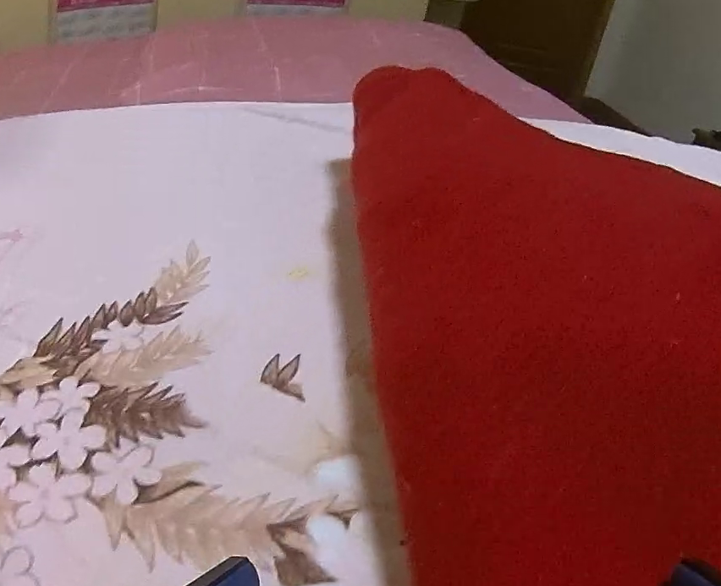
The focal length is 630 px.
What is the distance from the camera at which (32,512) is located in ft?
0.516

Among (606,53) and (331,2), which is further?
(606,53)

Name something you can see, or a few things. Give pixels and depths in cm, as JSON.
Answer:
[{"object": "bed", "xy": [43, 268], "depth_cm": 25.2}]

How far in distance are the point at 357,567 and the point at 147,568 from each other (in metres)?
0.056

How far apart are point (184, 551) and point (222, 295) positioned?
11.7 cm

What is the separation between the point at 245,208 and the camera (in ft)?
1.012

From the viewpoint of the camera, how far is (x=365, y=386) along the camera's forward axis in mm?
218

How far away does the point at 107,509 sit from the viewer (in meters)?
0.163

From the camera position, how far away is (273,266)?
0.889 ft

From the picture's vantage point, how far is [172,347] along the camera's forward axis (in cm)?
22.3

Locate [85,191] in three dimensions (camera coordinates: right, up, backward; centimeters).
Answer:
(-14.4, 5.7, -31.1)

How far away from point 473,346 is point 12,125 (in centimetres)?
39.0

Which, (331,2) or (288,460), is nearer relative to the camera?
(288,460)

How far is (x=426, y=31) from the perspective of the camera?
1.939m

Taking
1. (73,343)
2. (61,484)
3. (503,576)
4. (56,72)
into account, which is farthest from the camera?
(56,72)

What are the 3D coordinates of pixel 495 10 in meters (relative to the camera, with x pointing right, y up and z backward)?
(0.646, 1.531, -3.138)

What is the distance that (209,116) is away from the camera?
411 millimetres

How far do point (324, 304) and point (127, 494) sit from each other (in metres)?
0.112
